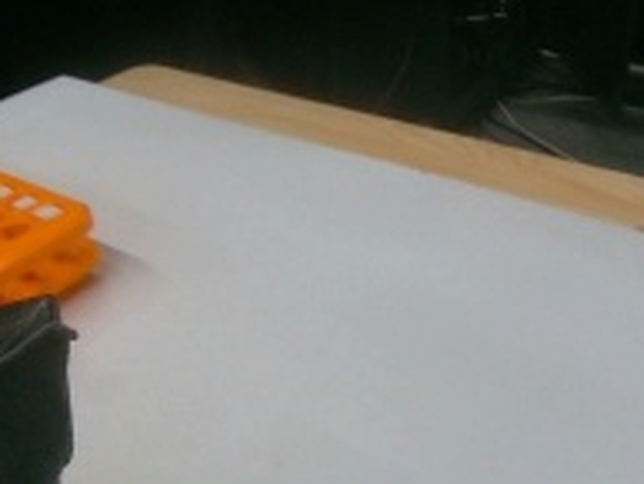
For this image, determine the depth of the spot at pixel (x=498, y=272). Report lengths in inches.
15.7 inches.
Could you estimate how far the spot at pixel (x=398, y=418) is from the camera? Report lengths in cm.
31.6 centimetres.
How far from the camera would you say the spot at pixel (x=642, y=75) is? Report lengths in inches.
84.4 inches.
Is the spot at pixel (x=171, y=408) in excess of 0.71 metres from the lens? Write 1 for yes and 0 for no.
0
